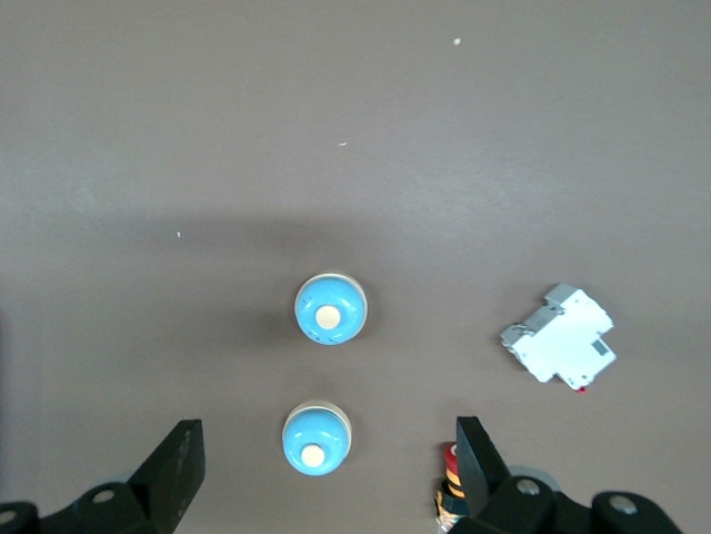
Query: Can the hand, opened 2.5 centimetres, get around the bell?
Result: No.
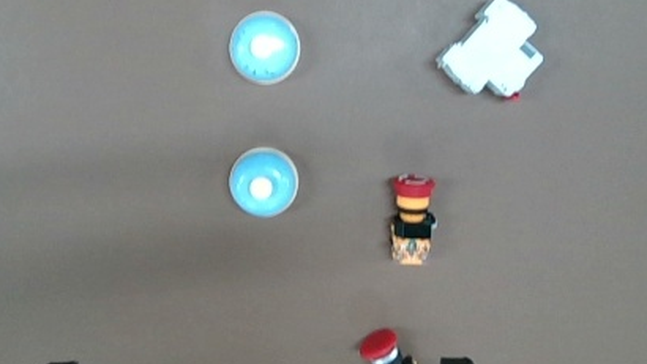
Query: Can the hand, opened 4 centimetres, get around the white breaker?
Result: No.
